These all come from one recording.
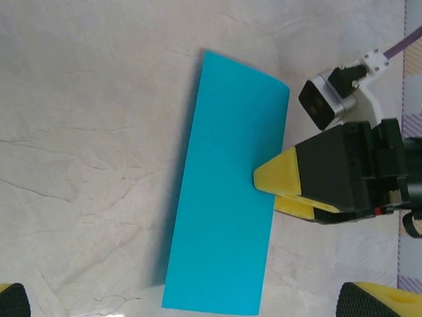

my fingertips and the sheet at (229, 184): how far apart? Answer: roughly 6.6 inches
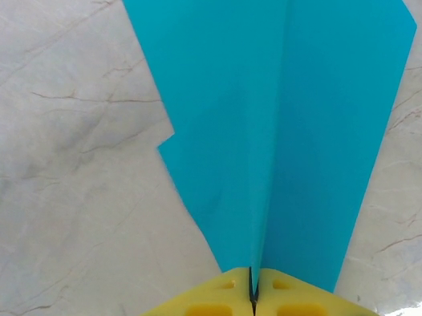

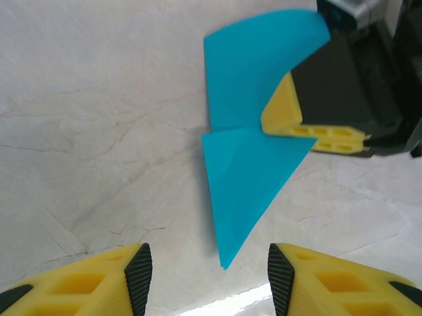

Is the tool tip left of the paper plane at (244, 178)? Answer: yes
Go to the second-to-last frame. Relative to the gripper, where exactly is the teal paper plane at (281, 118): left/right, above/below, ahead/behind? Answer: Estimate: 0.4 inches to the right, 1.5 inches up and 1.6 inches forward.
